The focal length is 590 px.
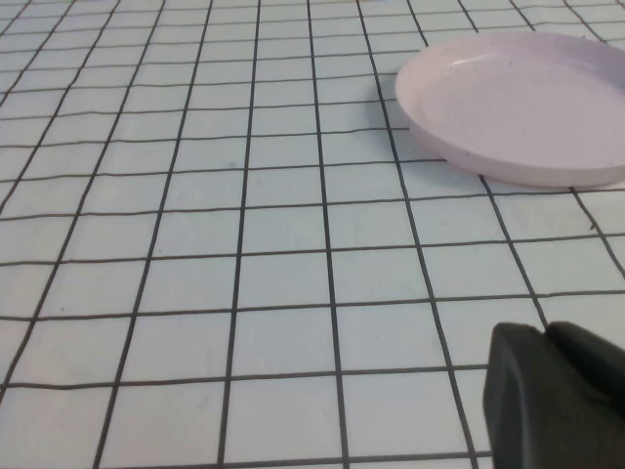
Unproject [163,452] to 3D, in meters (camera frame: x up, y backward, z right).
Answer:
(-0.084, -0.237, -0.058)

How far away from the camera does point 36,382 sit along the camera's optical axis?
266 mm

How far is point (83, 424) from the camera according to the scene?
24.9 centimetres

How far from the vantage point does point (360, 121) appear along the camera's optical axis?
41.8 cm

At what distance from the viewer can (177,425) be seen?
0.808 ft

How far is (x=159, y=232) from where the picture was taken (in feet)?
1.113

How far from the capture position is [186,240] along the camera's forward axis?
332mm

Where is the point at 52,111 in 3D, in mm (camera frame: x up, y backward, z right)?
(98, -448, -193)

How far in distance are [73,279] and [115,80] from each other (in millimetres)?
228

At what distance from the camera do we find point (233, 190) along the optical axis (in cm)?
36.5

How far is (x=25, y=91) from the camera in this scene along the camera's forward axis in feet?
1.563

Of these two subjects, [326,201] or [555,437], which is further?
[326,201]

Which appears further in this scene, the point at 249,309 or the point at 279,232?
the point at 279,232

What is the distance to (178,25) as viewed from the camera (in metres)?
0.560

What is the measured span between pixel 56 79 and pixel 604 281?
432 mm

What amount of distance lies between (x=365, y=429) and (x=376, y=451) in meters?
0.010

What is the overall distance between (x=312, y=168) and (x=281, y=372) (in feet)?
0.515

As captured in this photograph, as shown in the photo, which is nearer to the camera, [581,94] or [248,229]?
[248,229]

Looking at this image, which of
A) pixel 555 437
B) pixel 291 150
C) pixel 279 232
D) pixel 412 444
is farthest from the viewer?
pixel 291 150

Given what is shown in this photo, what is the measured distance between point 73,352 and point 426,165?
231mm

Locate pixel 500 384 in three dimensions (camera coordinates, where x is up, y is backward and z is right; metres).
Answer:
(-0.022, -0.091, 0.029)

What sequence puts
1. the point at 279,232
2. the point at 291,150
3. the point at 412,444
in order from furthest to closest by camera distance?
the point at 291,150 → the point at 279,232 → the point at 412,444

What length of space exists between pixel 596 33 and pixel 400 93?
21.9cm
